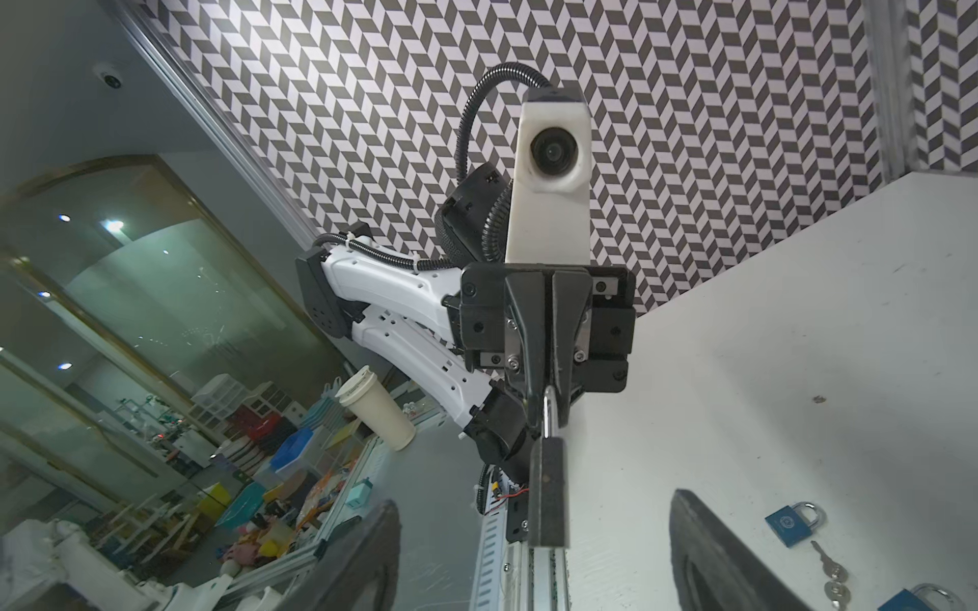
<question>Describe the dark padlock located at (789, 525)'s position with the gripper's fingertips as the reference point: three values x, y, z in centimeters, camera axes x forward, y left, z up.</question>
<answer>(20.3, -22.9, -11.4)</answer>
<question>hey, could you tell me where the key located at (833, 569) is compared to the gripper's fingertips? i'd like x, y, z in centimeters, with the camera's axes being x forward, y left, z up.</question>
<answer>(17.2, -24.1, -13.0)</answer>
